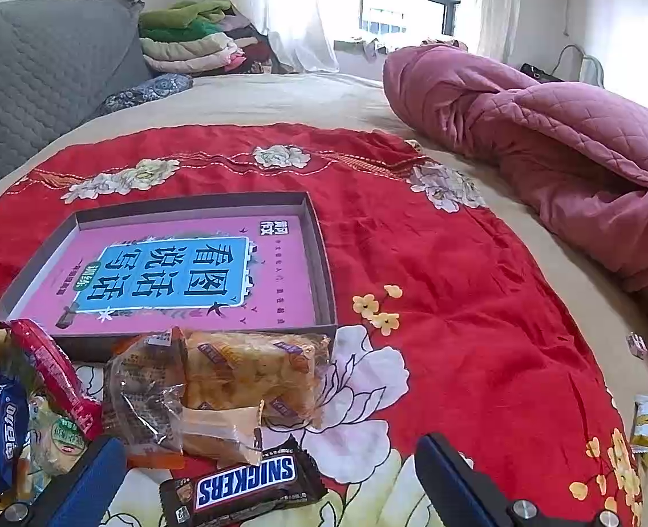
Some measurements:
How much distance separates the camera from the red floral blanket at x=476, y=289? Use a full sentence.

Along the camera's viewing axis, the red floral blanket at x=476, y=289 is 0.339 m out.

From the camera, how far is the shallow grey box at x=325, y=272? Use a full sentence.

Relative to the camera, the shallow grey box at x=325, y=272 sits at a depth of 0.287 m.

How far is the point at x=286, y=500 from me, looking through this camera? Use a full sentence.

Seen from the camera, the point at x=286, y=500 lies at a depth of 0.149 m.

